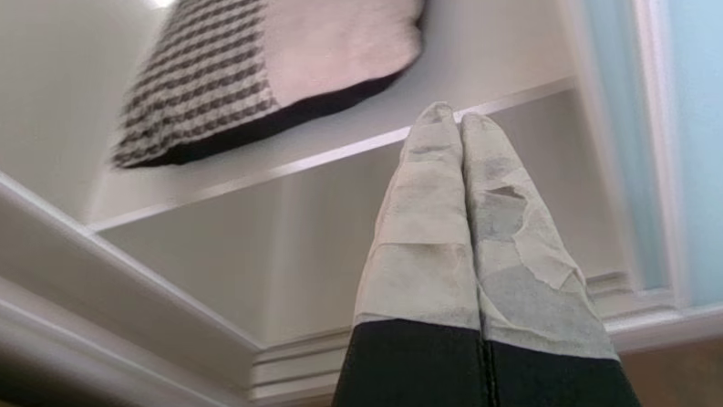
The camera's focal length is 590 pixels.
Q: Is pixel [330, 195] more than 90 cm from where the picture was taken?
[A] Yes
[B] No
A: A
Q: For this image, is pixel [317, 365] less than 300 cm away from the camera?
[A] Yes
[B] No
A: A
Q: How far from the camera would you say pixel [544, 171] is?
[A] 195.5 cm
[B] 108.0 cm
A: B
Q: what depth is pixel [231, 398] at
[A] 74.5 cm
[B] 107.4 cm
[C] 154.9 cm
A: B
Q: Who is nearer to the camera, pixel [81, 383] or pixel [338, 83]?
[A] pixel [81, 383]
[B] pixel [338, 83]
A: B
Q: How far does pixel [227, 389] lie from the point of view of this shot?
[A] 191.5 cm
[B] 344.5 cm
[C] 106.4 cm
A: C
